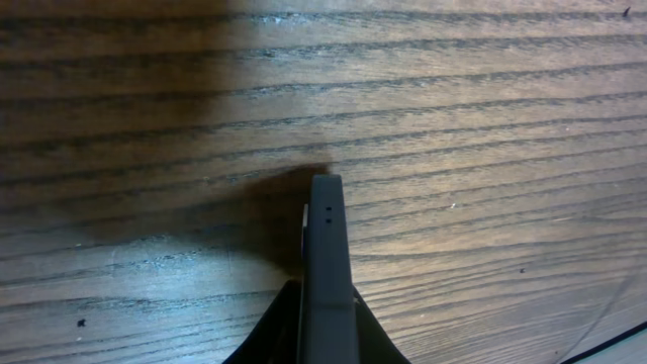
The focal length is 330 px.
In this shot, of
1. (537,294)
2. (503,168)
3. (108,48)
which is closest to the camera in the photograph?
(108,48)

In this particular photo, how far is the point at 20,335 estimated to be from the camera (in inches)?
3.20

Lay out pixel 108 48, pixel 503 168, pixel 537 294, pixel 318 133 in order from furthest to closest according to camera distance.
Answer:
pixel 537 294, pixel 503 168, pixel 318 133, pixel 108 48

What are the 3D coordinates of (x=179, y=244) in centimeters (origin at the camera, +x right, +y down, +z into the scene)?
(-3.7, 1.6, 8.5)

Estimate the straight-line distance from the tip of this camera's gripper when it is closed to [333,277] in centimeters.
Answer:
4.0

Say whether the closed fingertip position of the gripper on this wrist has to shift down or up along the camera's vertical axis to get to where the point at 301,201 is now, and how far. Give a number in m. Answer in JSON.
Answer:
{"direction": "up", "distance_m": 0.028}

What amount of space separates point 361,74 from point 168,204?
0.06 meters

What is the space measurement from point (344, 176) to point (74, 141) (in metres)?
0.06

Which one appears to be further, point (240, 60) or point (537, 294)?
point (537, 294)

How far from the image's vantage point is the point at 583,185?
0.14 meters

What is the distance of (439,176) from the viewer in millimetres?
105

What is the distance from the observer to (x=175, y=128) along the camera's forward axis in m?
0.07

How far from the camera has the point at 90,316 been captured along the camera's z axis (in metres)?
0.09

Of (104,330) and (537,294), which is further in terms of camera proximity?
(537,294)

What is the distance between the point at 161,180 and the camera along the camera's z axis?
7.5cm

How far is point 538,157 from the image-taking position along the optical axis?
0.12 m

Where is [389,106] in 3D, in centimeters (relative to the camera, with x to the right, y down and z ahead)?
(1.7, -2.0, 8.7)

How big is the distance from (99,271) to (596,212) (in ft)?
0.65

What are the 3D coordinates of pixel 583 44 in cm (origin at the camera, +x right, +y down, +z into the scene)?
(8.0, -4.3, 10.1)

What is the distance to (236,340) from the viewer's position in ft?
0.36

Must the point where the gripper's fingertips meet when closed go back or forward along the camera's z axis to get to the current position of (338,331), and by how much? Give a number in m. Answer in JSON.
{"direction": "back", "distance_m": 0.044}

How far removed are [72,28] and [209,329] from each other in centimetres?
8.6

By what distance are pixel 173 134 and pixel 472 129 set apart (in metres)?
0.08

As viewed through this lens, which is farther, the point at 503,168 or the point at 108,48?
the point at 503,168

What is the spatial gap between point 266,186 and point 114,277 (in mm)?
45

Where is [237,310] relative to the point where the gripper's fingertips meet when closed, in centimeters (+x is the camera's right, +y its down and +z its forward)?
(-2.6, 0.6, 0.7)

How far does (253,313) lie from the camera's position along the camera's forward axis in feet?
0.35
